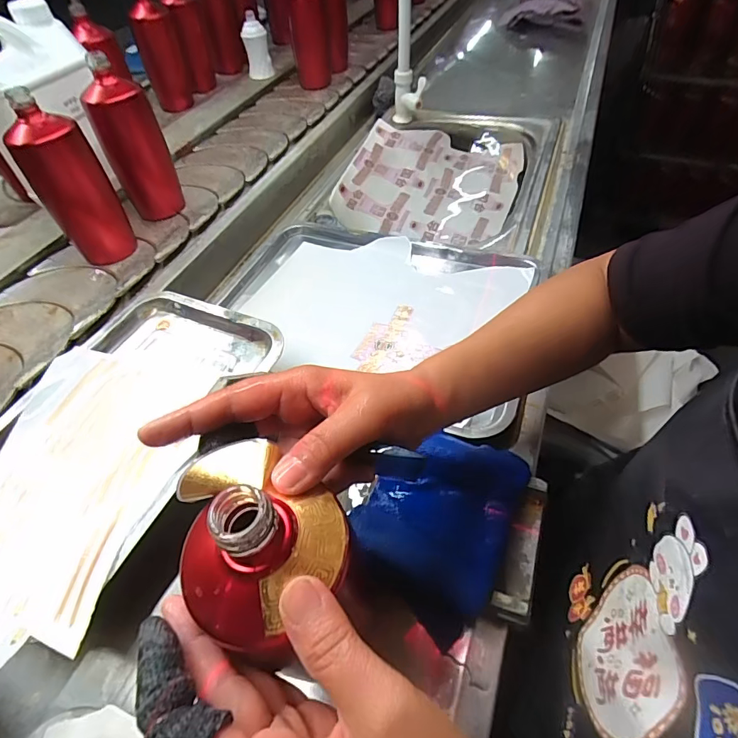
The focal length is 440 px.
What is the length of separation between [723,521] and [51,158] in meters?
0.693

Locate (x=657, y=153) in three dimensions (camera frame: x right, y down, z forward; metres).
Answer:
(0.931, -0.697, 1.421)

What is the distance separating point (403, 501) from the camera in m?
0.348

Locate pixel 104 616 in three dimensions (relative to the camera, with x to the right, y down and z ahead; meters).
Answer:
(-0.190, 0.177, 0.317)

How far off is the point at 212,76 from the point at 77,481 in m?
1.090

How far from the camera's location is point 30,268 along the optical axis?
2.034 ft

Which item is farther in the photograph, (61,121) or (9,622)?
(61,121)

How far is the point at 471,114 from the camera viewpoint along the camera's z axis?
2.831ft

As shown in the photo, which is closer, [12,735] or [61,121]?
[12,735]

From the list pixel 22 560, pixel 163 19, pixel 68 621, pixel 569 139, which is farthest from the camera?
pixel 163 19

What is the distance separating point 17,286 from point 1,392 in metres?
0.202

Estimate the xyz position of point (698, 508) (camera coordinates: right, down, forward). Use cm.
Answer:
(14.8, 6.3, 20.1)

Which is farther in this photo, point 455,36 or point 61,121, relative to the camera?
point 455,36

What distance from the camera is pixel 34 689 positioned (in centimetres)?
32.0

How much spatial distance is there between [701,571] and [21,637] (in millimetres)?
398

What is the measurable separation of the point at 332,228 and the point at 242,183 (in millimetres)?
196

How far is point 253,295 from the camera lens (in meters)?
0.600

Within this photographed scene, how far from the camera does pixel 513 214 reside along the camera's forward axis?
0.664 m

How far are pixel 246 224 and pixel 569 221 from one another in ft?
1.565

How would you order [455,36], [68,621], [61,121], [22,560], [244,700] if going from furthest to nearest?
[455,36], [61,121], [22,560], [68,621], [244,700]

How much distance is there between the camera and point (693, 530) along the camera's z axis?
7.95 inches

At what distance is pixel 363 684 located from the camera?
158 millimetres

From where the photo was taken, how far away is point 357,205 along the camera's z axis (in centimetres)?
72.9
